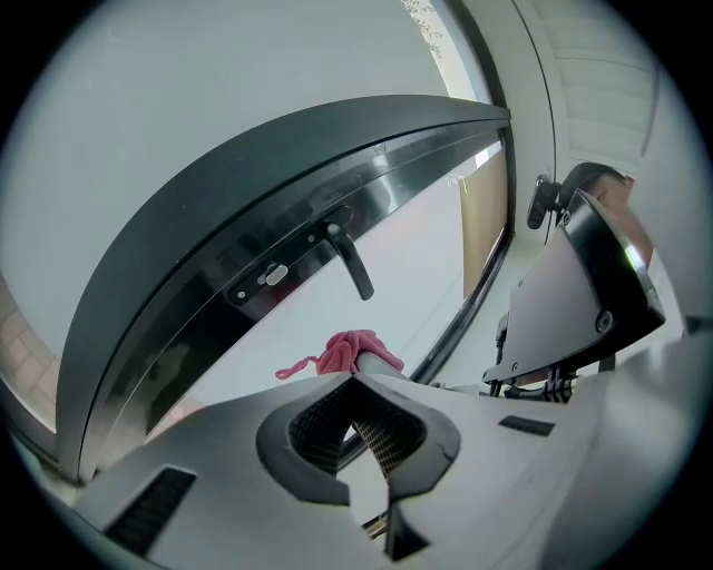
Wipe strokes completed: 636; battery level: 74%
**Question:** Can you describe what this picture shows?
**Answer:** A fisheye view over a grey and black gripper shows a pink cloth just beyond its tips and a dark-framed glass door or window with a black handle.

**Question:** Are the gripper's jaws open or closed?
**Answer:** The jaws look closed at their tips, with a gap between them further back.

**Question:** how about the handle at x=349, y=258, is it farther than 40 cm from the camera
**Answer:** nope

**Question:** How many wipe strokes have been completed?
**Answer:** 636 wipe strokes have been completed.

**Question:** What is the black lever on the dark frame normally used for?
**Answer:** Opening and closing a door or window

